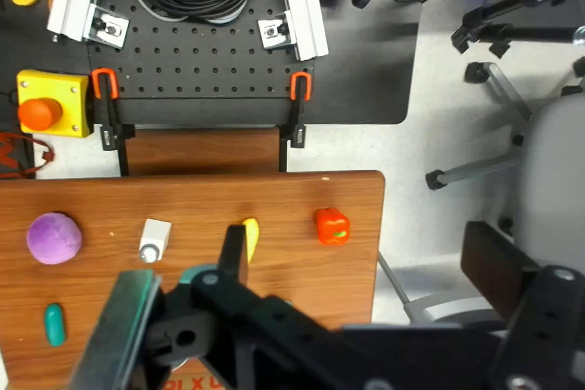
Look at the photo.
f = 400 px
<question>How wide is the salt shaker from the gripper's point of view? (in meters) A rough figure will do. Digits only.</question>
<answer>0.04</answer>
<question>Depth to the salt shaker, please. (in meters) A rough figure will do. Digits only.</question>
<answer>0.52</answer>
